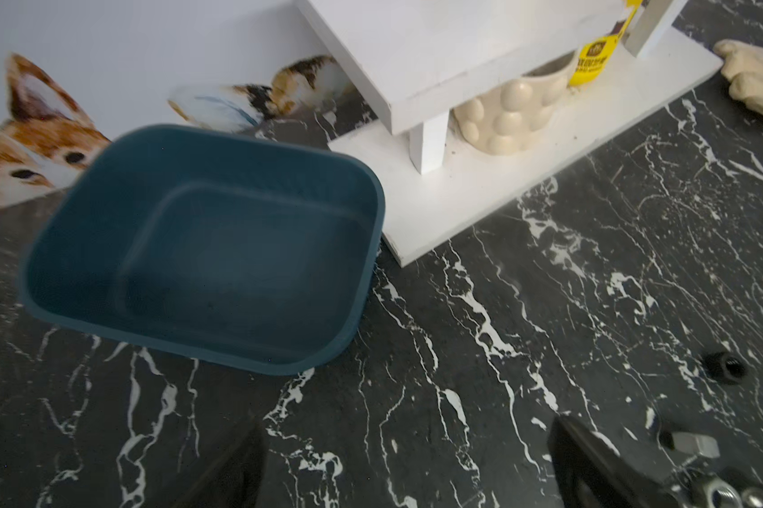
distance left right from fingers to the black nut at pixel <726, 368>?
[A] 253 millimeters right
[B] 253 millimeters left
A
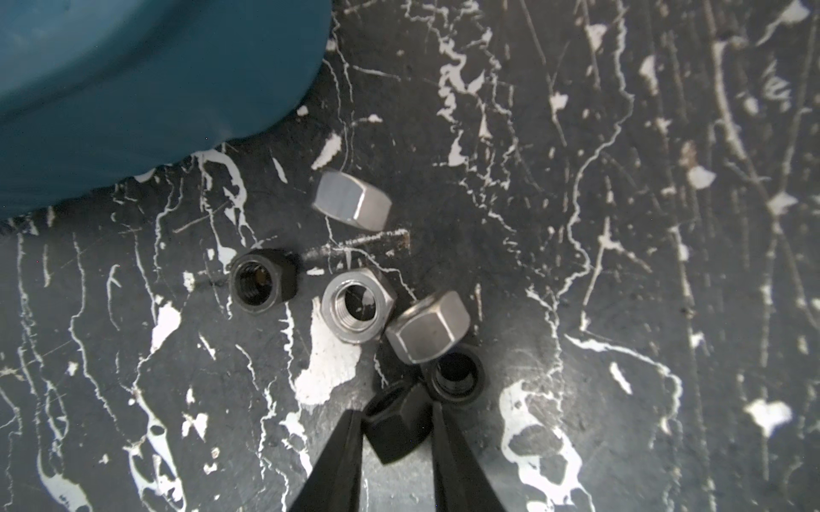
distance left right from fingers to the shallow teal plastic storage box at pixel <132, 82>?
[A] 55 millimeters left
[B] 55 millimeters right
A
